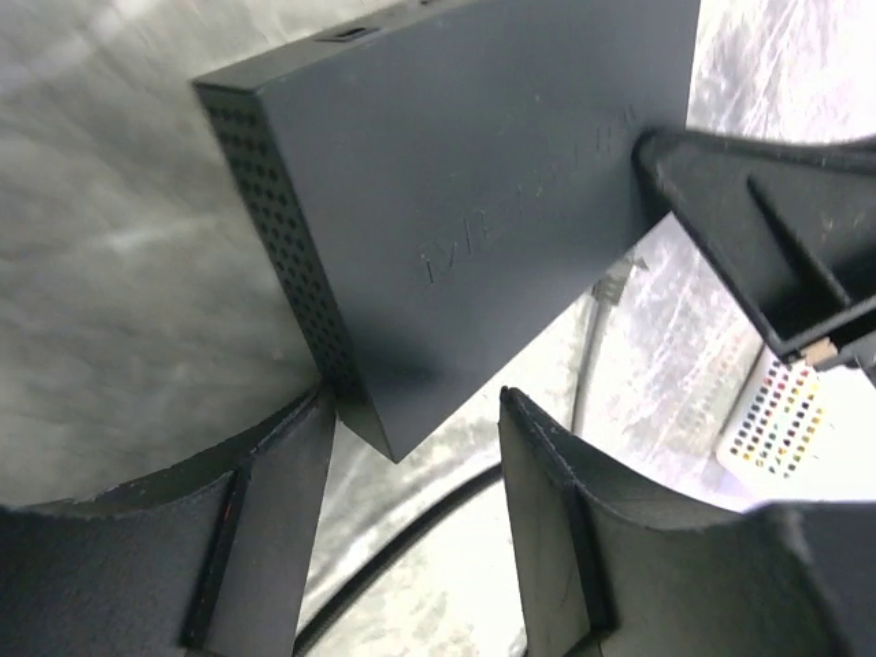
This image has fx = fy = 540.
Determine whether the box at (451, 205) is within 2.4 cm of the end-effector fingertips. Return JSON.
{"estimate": false}

